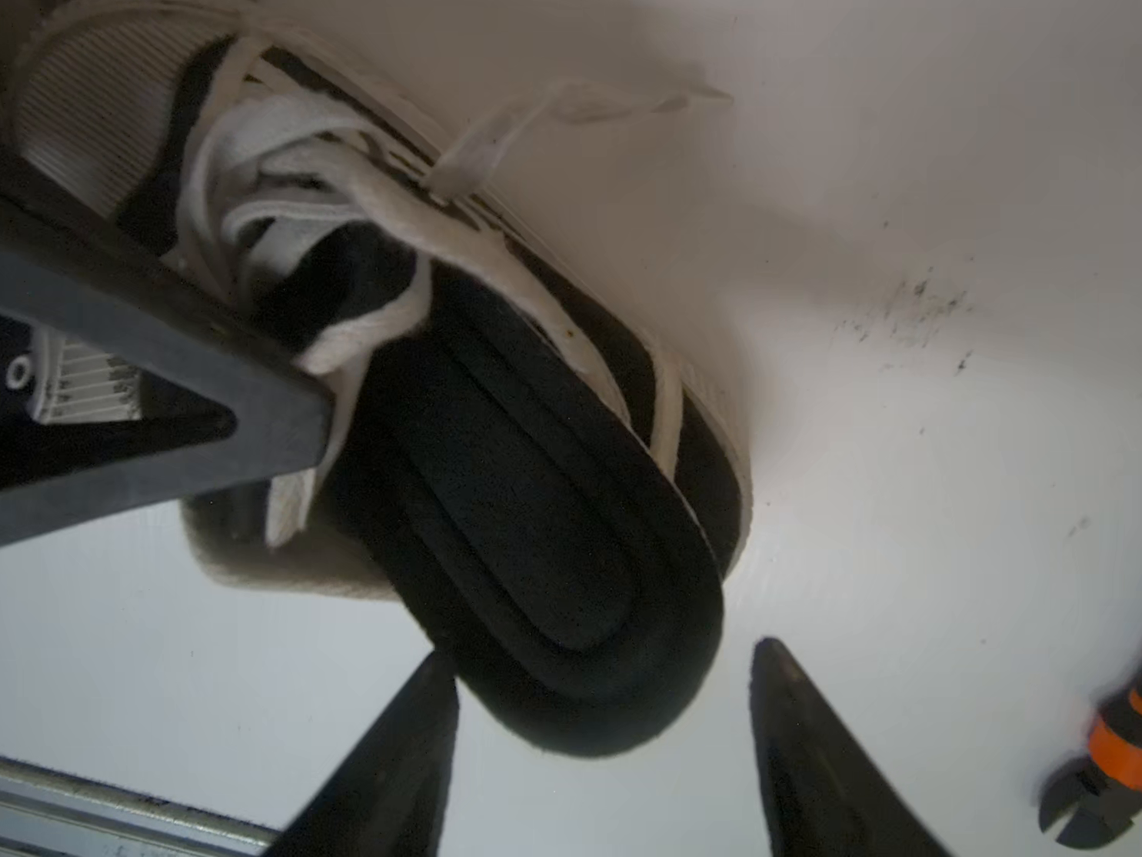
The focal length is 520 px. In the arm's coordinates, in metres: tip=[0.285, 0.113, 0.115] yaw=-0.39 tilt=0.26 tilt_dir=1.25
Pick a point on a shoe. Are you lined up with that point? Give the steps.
Shoe: pixel (544, 455)
Where the gripper would land: (598, 470)
Gap right in the image ~ -0.013 m
Gap up in the image ~ 0.031 m
Image right, in the arm's axes = (cos(yaw), sin(yaw)) = (cos(-0.39), sin(-0.39)) = (0.925, -0.380)
Image up, in the arm's axes = (-sin(yaw), cos(yaw)) = (0.380, 0.925)
Move = gap right * image right + gap up * image up = -0.013 * (0.925, -0.380) + 0.031 * (0.380, 0.925) = (0.000, 0.034) m
Goal = tip + move = (0.285, 0.113) + (0.000, 0.034) = (0.285, 0.147) m
Length of the move = sqrt(0.000**2 + 0.034**2) = 0.034 m
Lined up (within 0.02 m)? 0.034 >= 0.02, so no
